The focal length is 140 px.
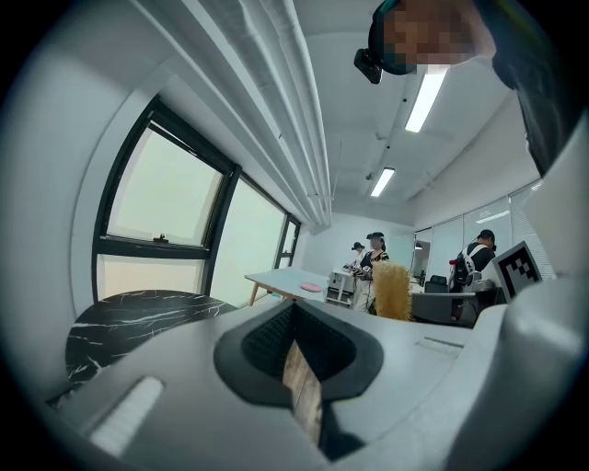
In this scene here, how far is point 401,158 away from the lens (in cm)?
231.5

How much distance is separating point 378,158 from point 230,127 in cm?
294.9

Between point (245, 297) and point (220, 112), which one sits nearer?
point (220, 112)

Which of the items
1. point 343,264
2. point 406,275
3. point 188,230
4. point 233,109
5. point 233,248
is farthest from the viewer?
point 343,264

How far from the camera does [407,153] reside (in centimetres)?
210.5

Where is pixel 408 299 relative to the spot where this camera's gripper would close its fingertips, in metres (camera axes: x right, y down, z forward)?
(0.117, 0.021, 0.007)

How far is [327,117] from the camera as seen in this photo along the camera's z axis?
1.881m

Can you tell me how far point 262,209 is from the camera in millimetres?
2018

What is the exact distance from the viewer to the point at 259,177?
1.442 meters

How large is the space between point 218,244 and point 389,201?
192.54 inches

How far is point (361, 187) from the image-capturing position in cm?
384.7

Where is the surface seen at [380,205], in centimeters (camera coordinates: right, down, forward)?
(282.7, -85.5, 404.6)

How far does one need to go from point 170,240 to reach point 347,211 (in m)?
4.336

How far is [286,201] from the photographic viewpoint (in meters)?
2.095

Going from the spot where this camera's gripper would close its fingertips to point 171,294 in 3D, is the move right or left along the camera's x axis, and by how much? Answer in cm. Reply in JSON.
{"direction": "left", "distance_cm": 68.8}

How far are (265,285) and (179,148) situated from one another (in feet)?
4.411

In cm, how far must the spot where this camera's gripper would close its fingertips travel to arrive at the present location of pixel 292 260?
359.3

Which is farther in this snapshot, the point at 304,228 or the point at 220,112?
the point at 304,228

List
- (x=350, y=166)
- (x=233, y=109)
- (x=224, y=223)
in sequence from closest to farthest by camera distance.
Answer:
(x=233, y=109) → (x=224, y=223) → (x=350, y=166)

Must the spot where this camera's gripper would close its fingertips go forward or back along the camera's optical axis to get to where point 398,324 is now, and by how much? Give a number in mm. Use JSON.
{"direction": "back", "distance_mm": 52}

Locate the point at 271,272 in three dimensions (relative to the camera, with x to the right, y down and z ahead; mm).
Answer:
(-291, 532, 1745)

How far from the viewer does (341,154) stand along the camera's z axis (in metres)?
2.715

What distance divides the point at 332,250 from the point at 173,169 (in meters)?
3.805

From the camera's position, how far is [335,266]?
12.191 feet

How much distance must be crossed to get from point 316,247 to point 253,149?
10.647 feet

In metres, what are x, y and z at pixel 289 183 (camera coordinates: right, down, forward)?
(-0.056, -0.671, 1.861)

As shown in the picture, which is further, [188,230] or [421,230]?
[421,230]
